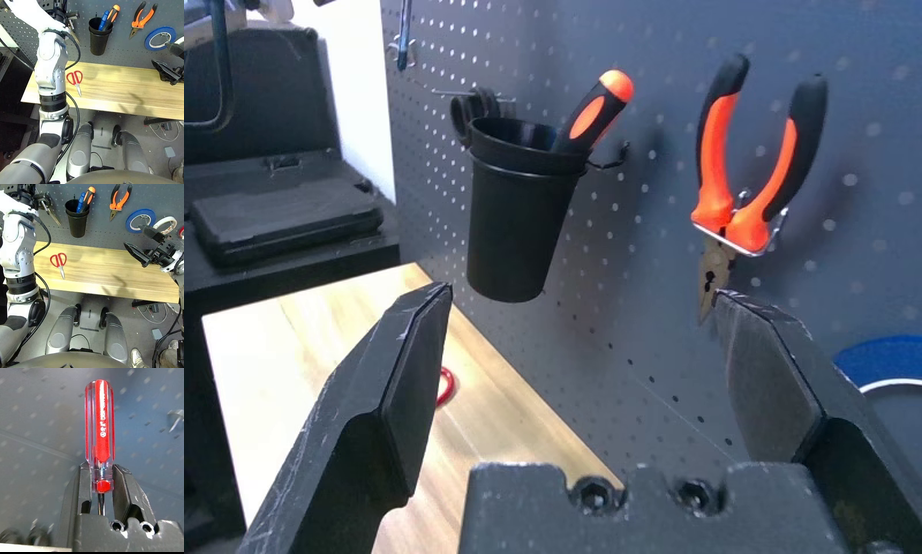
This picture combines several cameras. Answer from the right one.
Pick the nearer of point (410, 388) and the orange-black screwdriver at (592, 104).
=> point (410, 388)
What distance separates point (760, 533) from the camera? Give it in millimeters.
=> 54 millimeters
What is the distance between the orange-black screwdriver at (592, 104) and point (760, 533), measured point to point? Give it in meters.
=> 0.252 meters
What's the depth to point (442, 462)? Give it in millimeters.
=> 439 millimeters
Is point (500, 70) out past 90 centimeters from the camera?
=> no
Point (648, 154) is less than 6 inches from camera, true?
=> no
